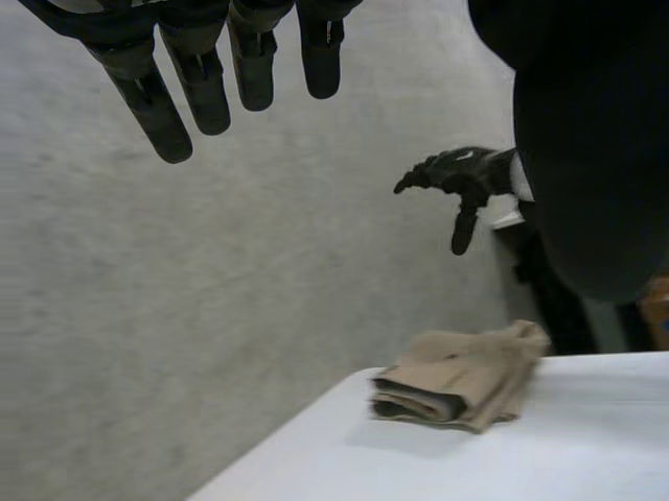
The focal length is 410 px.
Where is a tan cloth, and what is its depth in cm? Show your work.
Position in the image: (465, 380)
Edge pixels: (377, 391), (531, 372)
Size in pixels = √((531 - 377)² + (391 - 372)²) = 155 px
True size ≈ 23.1 cm
Distance from the camera = focal length · true size / size in pixels = 410 · 23.1 / 155 = 61.1 cm
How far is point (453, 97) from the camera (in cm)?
168.0
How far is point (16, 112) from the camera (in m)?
0.60
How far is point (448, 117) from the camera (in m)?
1.62
